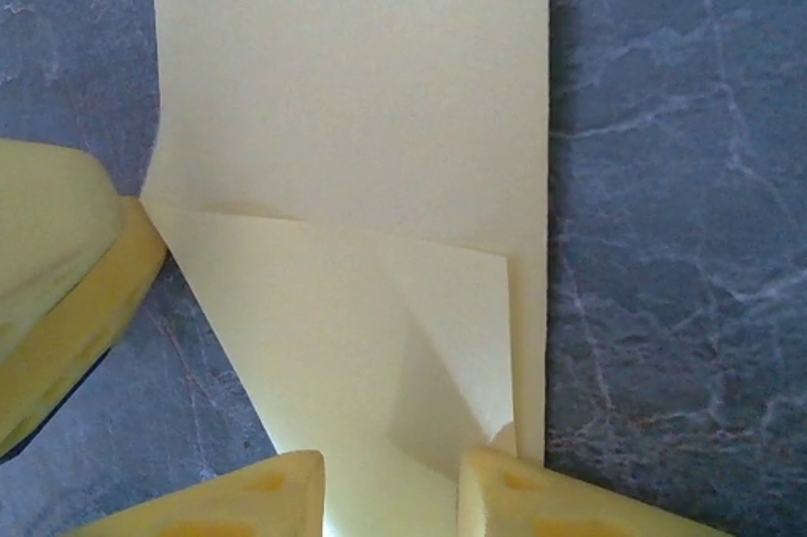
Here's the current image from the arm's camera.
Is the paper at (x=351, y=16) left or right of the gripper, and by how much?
It's 7 millimetres left.
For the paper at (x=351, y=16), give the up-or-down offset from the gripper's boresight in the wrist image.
62 millimetres up relative to the gripper axis.
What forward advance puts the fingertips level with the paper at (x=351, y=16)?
36 millimetres from the fingertips.
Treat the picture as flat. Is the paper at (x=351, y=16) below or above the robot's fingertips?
The paper at (x=351, y=16) appears above the robot's fingertips in the picture.
